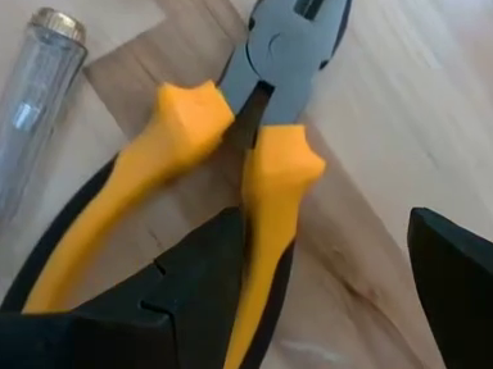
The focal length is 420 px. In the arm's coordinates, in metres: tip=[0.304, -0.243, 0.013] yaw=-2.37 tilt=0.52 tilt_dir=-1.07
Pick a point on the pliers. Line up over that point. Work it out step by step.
Pliers: at (298, 18)
Spot straight below the gripper: (326, 226)
Error right in the image ≈ -0.011 m
Error up in the image ≈ 0.054 m
Image right, in the arm's axes = (cos(yaw), sin(yaw)) = (cos(-2.37), sin(-2.37)) = (-0.717, -0.697)
Image up, in the arm's axes = (-sin(yaw), cos(yaw)) = (0.697, -0.717)
Move = error right × image right + error up × image up = -0.011 × (-0.717, -0.697) + 0.054 × (0.697, -0.717) = (0.046, -0.031) m
New position = tip + move = (0.304, -0.243) + (0.046, -0.031) = (0.350, -0.274) m
Distance to move = √(0.046² + (-0.031)²) = 0.055 m
Lined up to begin with (within 0.02 m)? 0.055 ≥ 0.02, so no
